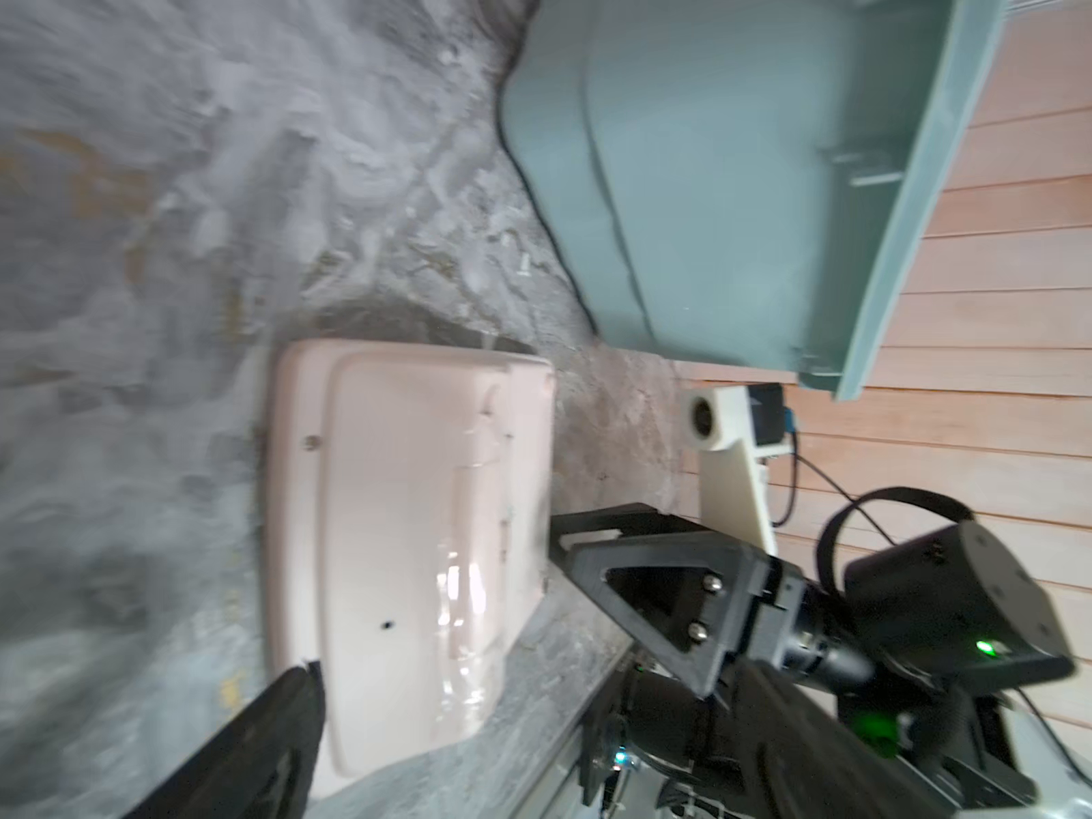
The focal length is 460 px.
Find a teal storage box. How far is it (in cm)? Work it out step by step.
Location: (731, 140)
Endpoints: (502, 100), (934, 202)
Apparent size = √((934 - 502)² + (202 - 100)²) = 444 px
Actual size ≈ 14.5 cm
Depth = focal length · actual size / apparent size = 460 · 14.5 / 444 = 15.0 cm
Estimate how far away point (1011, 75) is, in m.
0.551
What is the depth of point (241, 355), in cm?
10.5
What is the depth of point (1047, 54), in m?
0.536
